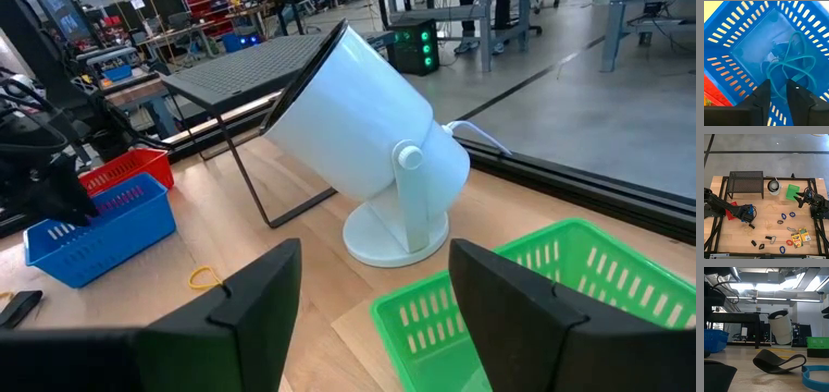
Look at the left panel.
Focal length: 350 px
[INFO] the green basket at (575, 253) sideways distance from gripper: 14.1 centimeters right
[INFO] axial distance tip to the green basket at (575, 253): 11.0 centimeters
